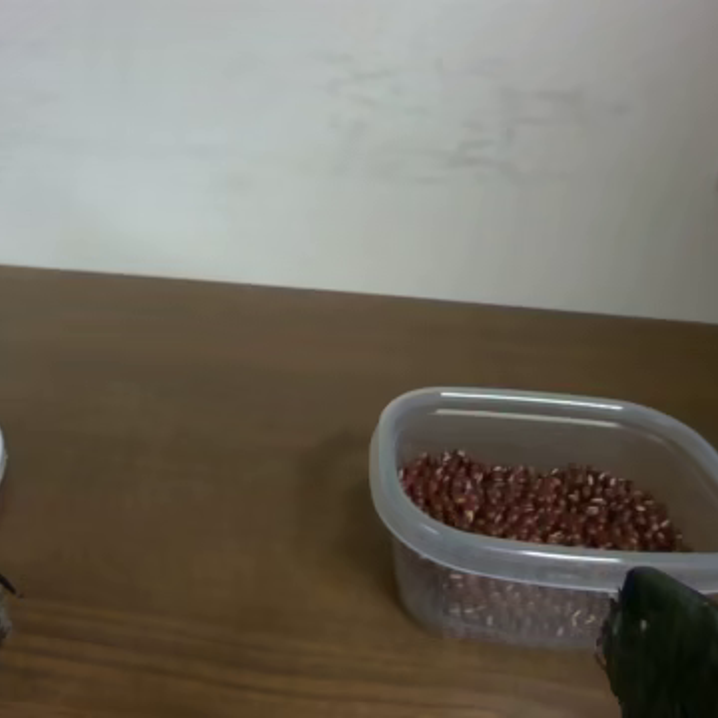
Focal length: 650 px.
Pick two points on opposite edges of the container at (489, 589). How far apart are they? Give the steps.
Physical size ≈ 12.2 cm
Edge pixels: (562, 647), (575, 396)
Size in the image = sqrt((575 - 562)^2 + (647 - 396)^2) = 251 px
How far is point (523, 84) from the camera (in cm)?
53.2
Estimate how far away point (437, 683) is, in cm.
27.2
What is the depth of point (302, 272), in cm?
62.5
